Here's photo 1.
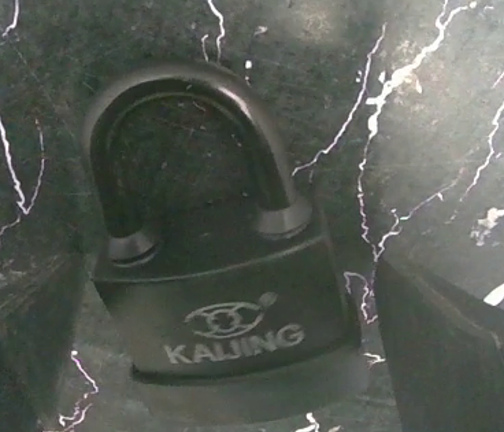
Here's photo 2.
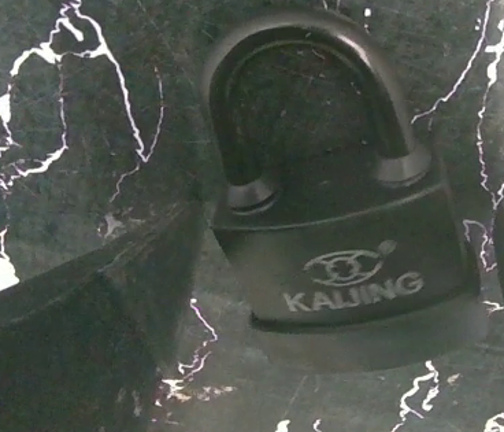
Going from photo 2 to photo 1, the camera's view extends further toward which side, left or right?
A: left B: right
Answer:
B
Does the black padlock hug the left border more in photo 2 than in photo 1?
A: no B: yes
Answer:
A
